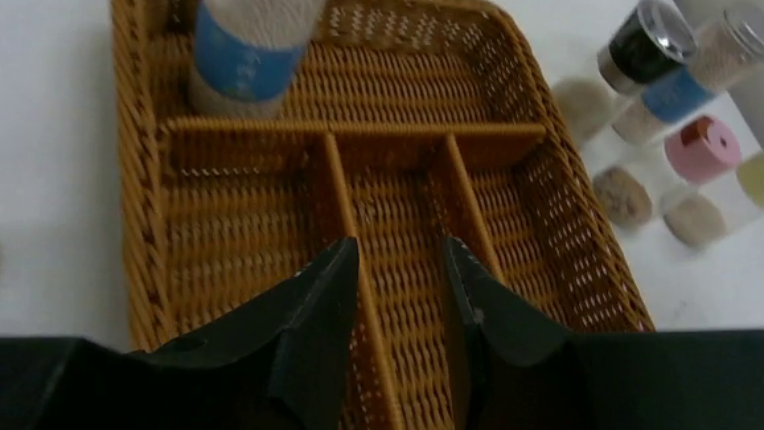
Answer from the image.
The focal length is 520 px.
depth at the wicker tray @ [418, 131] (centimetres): 32.6
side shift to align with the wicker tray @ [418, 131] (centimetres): right: 0.8
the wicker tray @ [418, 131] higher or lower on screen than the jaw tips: higher
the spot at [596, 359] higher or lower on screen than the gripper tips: lower
